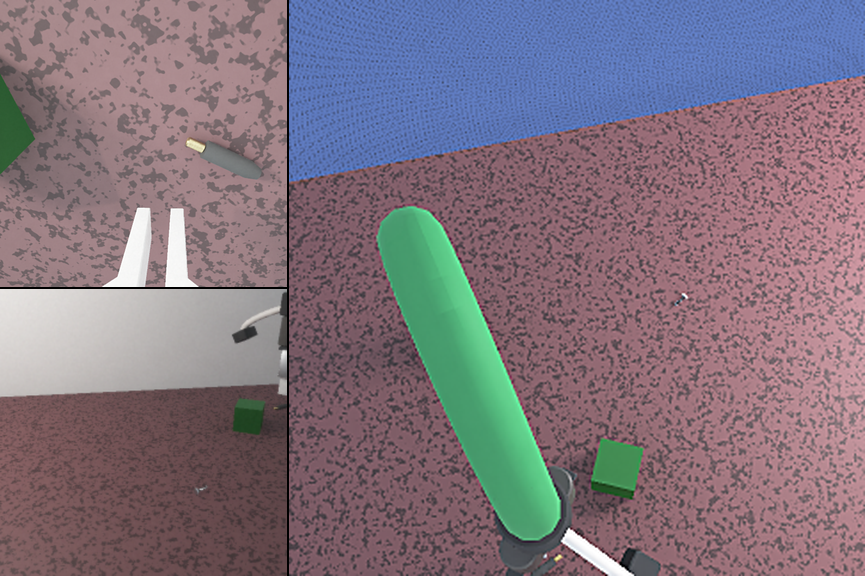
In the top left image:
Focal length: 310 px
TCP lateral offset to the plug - right by 33 mm
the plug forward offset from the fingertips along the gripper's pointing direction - 39 mm
